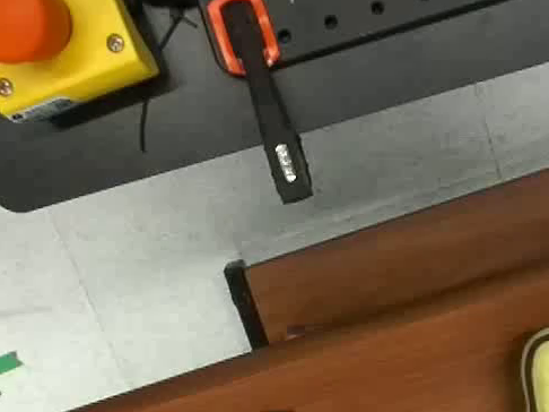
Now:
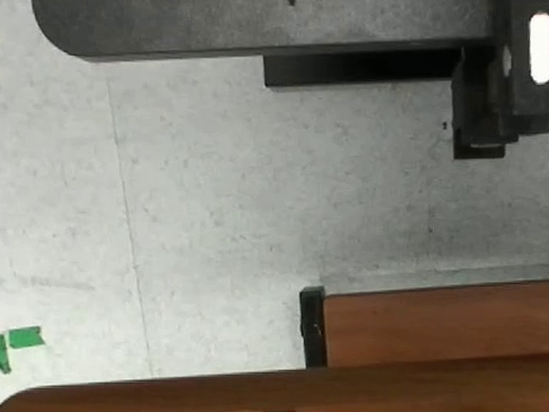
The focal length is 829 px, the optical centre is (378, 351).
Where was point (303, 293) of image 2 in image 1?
[227, 269]
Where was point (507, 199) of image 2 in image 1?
[375, 149]
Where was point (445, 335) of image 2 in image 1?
[351, 275]
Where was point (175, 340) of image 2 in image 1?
[131, 334]
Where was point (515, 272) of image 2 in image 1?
[397, 208]
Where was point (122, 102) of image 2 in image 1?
hidden
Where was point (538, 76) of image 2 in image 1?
[292, 175]
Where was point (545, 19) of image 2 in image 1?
[287, 143]
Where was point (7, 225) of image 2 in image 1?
out of view
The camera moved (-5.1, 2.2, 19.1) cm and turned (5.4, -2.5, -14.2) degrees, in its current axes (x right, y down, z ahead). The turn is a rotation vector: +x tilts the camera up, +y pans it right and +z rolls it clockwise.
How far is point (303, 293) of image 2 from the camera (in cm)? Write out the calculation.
In image 1: (227, 269)
Lens distortion: small
With the camera's turn undone = (227, 269) rotated by (-5.4, 2.5, 14.2) degrees = (279, 317)
Parallax in x = 279 - 303 = -24 px
Pixels from centre = 279 - 378 = -99 px
Depth = (focal length × move right - pixels from centre × move ahead) / parallax = (829 × (-5.1) - (-99) × 19.1) / (-24) = (-4227.9 - (-1890.9)) / (-24) = -2337 / (-24) = 97.4 cm
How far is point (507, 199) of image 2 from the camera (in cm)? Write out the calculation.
In image 1: (375, 149)
Lens distortion: small
With the camera's turn undone = (375, 149) rotated by (-5.4, 2.5, 14.2) degrees = (450, 239)
Parallax in x = 450 - 507 = -57 px
Pixels from centre = 450 - 378 = 72 px
Depth = (focal length × move right - pixels from centre × move ahead) / parallax = (829 × (-5.1) - 72 × 19.1) / (-57) = (-4227.9 - 1375.2) / (-57) = -5603.1 / (-57) = 98.3 cm
